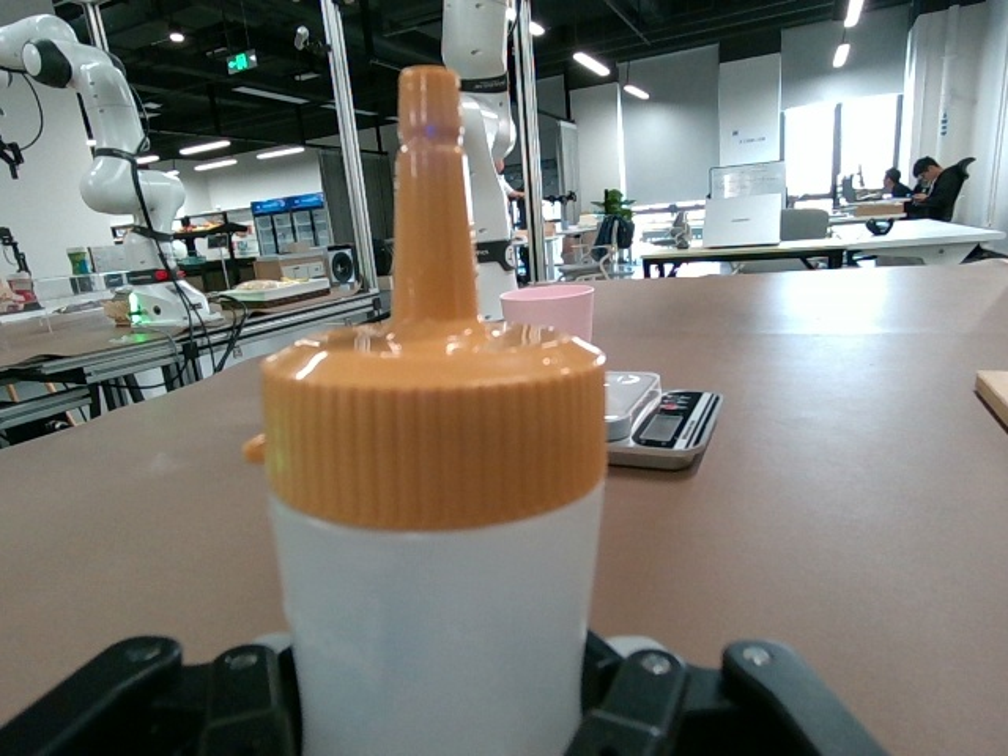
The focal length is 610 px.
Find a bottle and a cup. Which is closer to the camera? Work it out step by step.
Bottle: pixel (432, 449), depth ≈ 7.6 cm
Cup: pixel (558, 306), depth ≈ 46.1 cm
Depths: 7.6 < 46.1
Closer to the camera: bottle
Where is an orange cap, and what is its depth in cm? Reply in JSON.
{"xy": [435, 418], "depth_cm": 7.5}
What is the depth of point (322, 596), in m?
0.084
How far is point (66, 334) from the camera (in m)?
1.610
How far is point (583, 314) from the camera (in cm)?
47.0
